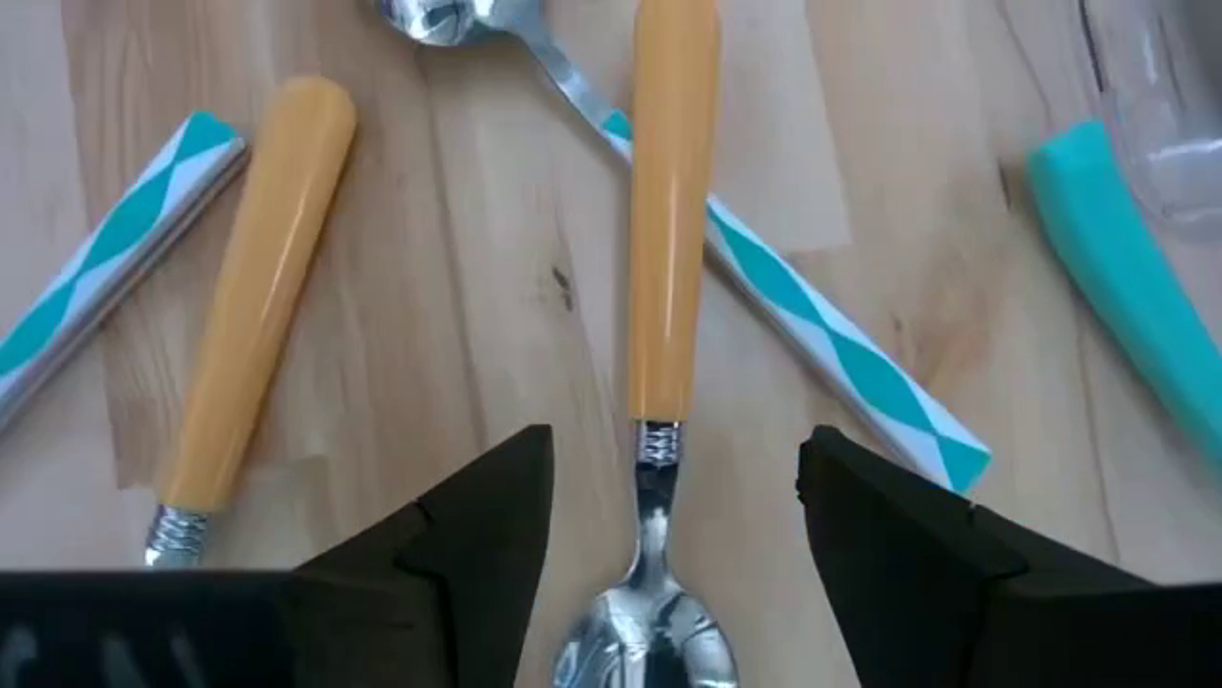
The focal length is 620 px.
If a vertical crop line were drawn between the slanting teal handle at [1096, 230] and the orange handle at [308, 127], which side, right or left, should you keep to retain the slanting teal handle at [1096, 230]?
A: left
B: right
=> B
Suppose the image were accidentally flipped horizontally. Would the slanting teal handle at [1096, 230] then show up to the left or right of the orange handle at [308, 127]?
A: left
B: right
=> A
